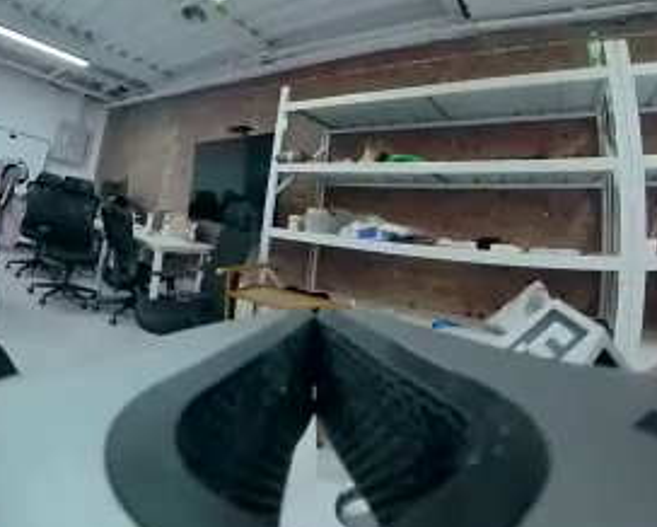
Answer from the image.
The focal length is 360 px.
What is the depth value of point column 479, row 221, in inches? Depth: 89.7 in.
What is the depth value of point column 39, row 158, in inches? Depth: 169.2 in.
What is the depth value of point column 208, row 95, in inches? Depth: 146.5 in.
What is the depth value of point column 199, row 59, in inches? Depth: 146.9 in.
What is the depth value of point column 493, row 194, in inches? Depth: 87.1 in.
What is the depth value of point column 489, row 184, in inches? Depth: 87.1 in.
